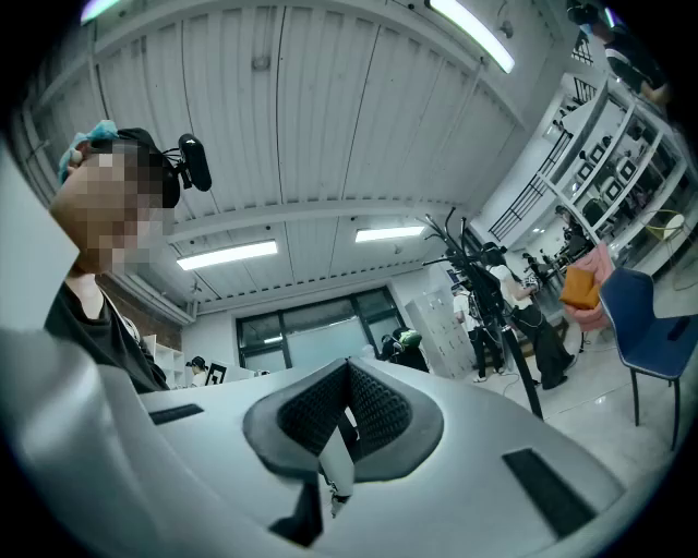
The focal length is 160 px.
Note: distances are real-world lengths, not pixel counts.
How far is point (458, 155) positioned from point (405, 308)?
3060 millimetres

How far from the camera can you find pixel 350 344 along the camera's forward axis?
10.903 ft

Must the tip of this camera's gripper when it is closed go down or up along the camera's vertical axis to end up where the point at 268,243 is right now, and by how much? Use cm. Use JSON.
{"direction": "up", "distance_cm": 43.1}

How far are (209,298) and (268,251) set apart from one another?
2.107 meters

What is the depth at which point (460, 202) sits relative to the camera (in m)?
2.689

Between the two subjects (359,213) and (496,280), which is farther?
(359,213)

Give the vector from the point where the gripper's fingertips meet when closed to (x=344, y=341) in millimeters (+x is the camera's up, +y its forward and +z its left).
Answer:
(-1298, 3231, 71)

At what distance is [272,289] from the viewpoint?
10.427ft

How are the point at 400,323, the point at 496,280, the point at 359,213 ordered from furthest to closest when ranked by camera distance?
the point at 400,323 → the point at 359,213 → the point at 496,280

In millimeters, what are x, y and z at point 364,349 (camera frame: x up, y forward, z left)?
(-1277, 2787, -302)

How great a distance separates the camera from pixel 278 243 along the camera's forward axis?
2.235 metres

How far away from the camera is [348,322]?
11.844ft

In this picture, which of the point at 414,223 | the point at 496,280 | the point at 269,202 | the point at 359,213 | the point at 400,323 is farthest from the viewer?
the point at 400,323

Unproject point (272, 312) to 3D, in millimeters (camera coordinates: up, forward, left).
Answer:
(-753, 3360, 1643)

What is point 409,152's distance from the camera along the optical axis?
1.626 meters

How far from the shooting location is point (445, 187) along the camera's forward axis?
228.8cm

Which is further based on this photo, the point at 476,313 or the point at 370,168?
the point at 476,313

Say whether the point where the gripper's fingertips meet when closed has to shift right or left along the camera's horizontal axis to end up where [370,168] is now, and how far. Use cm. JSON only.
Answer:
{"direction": "right", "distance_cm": 26.8}

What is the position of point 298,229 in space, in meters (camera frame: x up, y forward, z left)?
(0.659, 2.153, 0.676)

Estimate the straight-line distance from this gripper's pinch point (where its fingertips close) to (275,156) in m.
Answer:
1.817

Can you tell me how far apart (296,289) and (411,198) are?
2.742 meters

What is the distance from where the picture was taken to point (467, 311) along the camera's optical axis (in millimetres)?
2356

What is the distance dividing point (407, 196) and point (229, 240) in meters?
2.572

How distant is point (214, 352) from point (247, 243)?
227.7cm

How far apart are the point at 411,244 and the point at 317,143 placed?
2.808 m

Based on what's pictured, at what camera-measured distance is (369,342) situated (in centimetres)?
339.2

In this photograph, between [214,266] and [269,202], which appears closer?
[269,202]
